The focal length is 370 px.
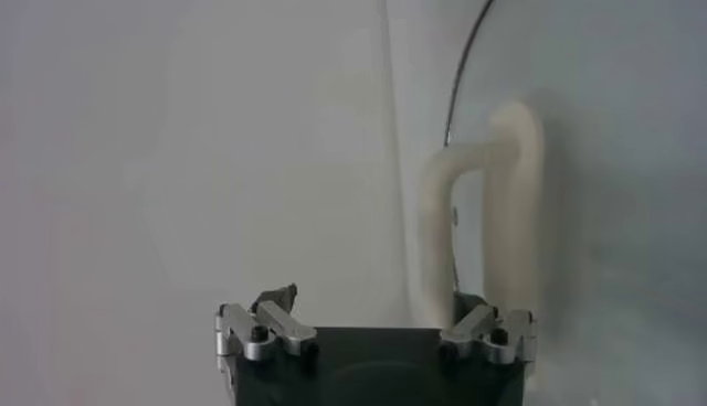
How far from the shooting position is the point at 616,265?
15.1 centimetres

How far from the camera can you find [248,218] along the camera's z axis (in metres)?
0.482

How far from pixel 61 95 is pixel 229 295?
320mm

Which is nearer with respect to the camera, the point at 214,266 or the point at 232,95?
the point at 232,95

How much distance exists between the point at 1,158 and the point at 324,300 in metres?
0.440

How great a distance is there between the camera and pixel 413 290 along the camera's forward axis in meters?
0.489

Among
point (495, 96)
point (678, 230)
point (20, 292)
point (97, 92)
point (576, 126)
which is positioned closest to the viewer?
point (678, 230)

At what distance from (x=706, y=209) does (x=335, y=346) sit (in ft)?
0.460

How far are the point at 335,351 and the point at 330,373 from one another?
14mm

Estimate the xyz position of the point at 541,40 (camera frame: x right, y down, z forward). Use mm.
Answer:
(95, -85, 182)

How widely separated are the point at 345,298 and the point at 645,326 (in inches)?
15.87

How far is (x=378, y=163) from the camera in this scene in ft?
1.576

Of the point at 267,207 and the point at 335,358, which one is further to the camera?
the point at 267,207

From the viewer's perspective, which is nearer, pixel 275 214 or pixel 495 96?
pixel 495 96

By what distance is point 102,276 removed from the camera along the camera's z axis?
48.2cm

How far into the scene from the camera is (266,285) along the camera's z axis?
1.648ft

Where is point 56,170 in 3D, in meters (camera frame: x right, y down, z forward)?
(-0.371, -0.048, 0.451)

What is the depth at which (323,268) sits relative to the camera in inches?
19.86

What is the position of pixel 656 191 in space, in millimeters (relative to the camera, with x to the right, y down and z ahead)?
(111, -6, 132)

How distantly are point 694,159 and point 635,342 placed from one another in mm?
76

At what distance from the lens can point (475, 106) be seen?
0.254 meters

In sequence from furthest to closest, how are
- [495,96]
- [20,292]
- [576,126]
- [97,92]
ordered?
1. [20,292]
2. [97,92]
3. [495,96]
4. [576,126]

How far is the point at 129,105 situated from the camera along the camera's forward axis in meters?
0.443
